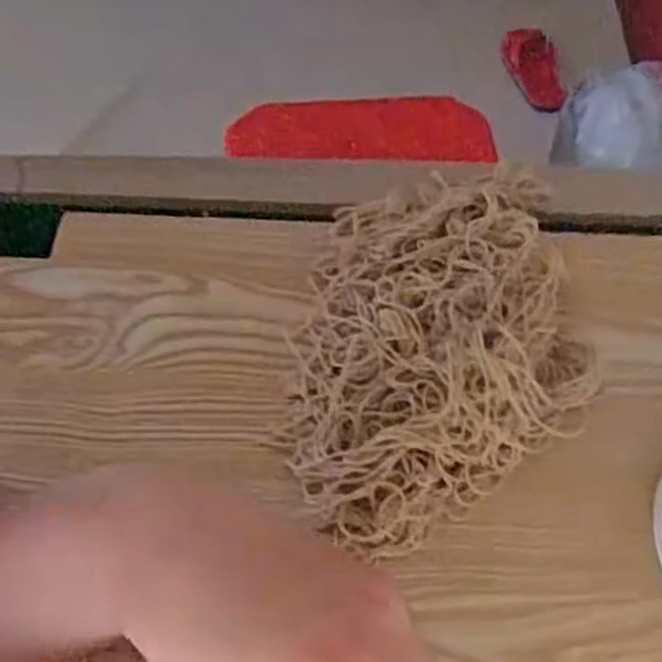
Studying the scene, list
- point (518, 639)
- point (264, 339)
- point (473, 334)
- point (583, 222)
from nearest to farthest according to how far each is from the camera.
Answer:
1. point (518, 639)
2. point (473, 334)
3. point (264, 339)
4. point (583, 222)

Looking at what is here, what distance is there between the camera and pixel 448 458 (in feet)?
1.458

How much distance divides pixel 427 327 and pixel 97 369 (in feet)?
0.670

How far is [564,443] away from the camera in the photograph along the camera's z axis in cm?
47.2

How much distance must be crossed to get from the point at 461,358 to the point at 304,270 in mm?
146

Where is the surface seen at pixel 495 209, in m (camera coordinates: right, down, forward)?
(0.103, -0.076, 0.515)

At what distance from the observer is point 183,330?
522 millimetres

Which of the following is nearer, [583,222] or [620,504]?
[620,504]

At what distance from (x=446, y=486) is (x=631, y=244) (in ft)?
0.754

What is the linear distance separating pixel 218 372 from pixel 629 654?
280mm

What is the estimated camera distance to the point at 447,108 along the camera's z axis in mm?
910

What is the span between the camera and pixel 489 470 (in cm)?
45.1

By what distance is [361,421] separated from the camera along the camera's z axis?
1.488 ft

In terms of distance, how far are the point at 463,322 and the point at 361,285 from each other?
70mm

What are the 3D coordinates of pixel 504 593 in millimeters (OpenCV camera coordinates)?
(92, 140, 425)

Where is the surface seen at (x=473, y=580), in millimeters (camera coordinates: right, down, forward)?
(76, 134, 428)

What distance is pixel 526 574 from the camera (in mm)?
431

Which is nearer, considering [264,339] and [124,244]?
[264,339]

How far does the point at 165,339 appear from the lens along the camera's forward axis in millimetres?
517

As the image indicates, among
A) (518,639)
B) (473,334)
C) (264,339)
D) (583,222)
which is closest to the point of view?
(518,639)

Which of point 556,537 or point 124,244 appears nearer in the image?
point 556,537

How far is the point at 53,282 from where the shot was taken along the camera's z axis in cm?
54.7

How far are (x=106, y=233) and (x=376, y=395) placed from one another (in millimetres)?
241
